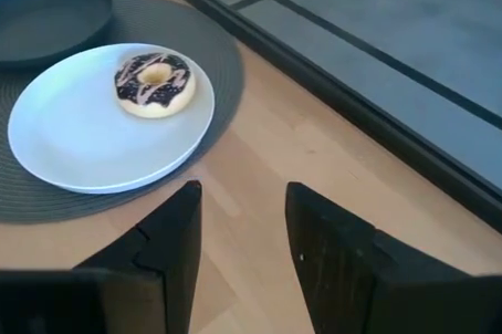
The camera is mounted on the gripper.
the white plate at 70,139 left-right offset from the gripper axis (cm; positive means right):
-15.0
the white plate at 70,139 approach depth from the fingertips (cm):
22.6
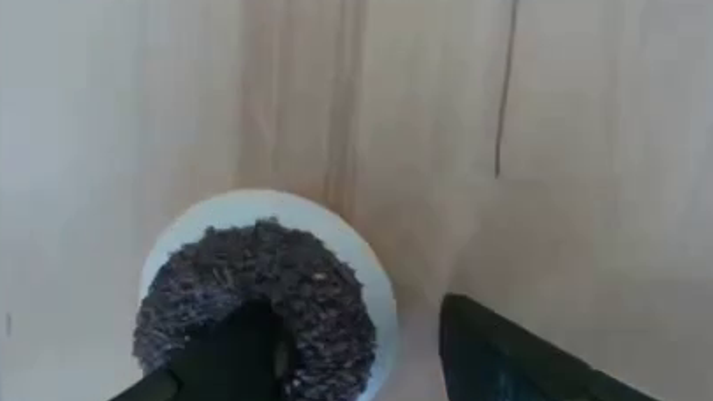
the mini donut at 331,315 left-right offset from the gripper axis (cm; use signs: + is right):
-0.8
